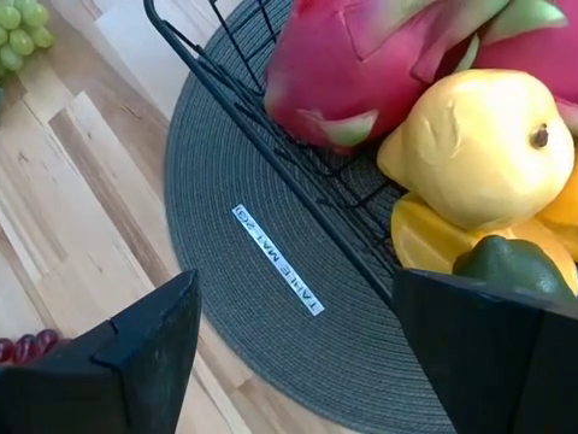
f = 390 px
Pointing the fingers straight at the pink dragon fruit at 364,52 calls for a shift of 0.038 m to the right and 0.064 m up.
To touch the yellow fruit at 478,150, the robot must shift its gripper 0.081 m to the right, 0.025 m up and 0.070 m forward.
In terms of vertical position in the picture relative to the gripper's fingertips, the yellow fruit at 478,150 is further up.
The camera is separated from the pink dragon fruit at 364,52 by 0.188 m.
